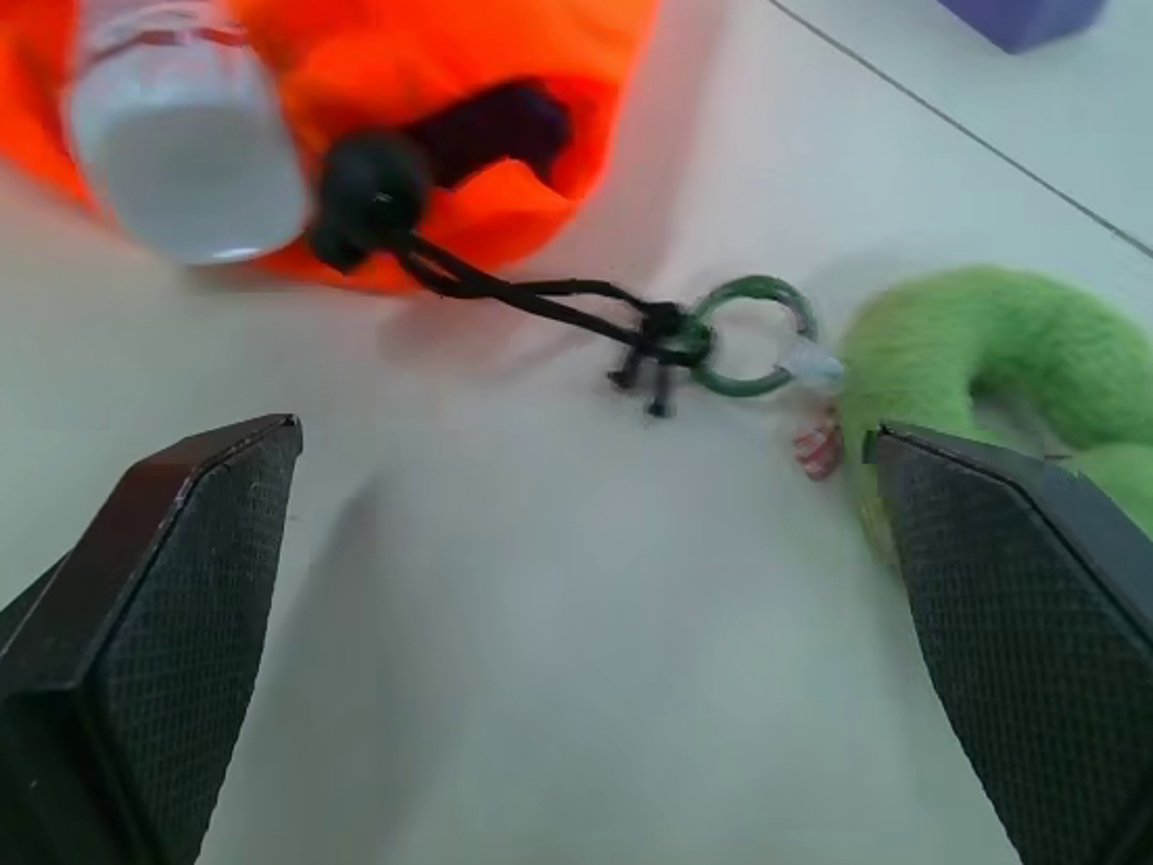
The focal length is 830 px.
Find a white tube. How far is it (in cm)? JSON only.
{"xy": [184, 115], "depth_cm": 11.3}
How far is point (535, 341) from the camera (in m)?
0.149
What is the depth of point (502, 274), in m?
0.154
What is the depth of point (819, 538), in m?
0.137
